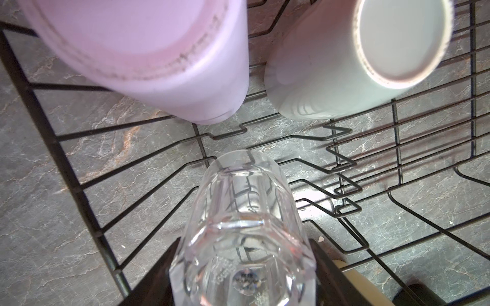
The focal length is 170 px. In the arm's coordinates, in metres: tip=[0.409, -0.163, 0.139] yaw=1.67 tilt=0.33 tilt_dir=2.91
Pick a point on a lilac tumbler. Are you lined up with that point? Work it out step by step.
Lilac tumbler: at (166, 52)
Where the gripper would land: (232, 178)
Offset right in the picture ≈ -0.024 m
Offset up in the picture ≈ 0.083 m
Picture right, in the arm's axes = (cos(yaw), sin(yaw)) = (cos(1.67), sin(1.67)) = (-0.099, 0.995)
Picture up, in the arm's axes = (-sin(yaw), cos(yaw)) = (-0.995, -0.099)
Move = offset right · picture right + offset up · picture up = -0.024 · (-0.099, 0.995) + 0.083 · (-0.995, -0.099) = (-0.080, -0.032) m
Target = tip + move = (0.409, -0.163) + (-0.080, -0.032) = (0.329, -0.195) m
Distance to move = √((-0.080)² + (-0.032)²) = 0.086 m
Lined up (within 0.02 m)? 0.086 ≥ 0.02, so no
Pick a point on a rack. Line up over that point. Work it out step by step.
Rack: at (332, 144)
Where the gripper would land: (232, 178)
Offset right in the picture ≈ 0.132 m
Offset up in the picture ≈ 0.038 m
Picture right, in the arm's axes = (cos(yaw), sin(yaw)) = (cos(1.67), sin(1.67)) = (-0.099, 0.995)
Picture up, in the arm's axes = (-sin(yaw), cos(yaw)) = (-0.995, -0.099)
Move = offset right · picture right + offset up · picture up = 0.132 · (-0.099, 0.995) + 0.038 · (-0.995, -0.099) = (-0.051, 0.128) m
Target = tip + move = (0.409, -0.163) + (-0.051, 0.128) = (0.358, -0.035) m
Distance to move = √((-0.051)² + 0.128²) = 0.138 m
Lined up before the move (within 0.02 m)? 0.138 ≥ 0.02, so no
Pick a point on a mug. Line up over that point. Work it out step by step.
Mug: at (358, 50)
Where the gripper would land: (232, 178)
Offset right in the picture ≈ 0.052 m
Offset up in the picture ≈ 0.095 m
Picture right, in the arm's axes = (cos(yaw), sin(yaw)) = (cos(1.67), sin(1.67)) = (-0.099, 0.995)
Picture up, in the arm's axes = (-sin(yaw), cos(yaw)) = (-0.995, -0.099)
Move = offset right · picture right + offset up · picture up = 0.052 · (-0.099, 0.995) + 0.095 · (-0.995, -0.099) = (-0.100, 0.042) m
Target = tip + move = (0.409, -0.163) + (-0.100, 0.042) = (0.309, -0.121) m
Distance to move = √((-0.100)² + 0.042²) = 0.108 m
Lined up before the move (within 0.02 m)? 0.108 ≥ 0.02, so no
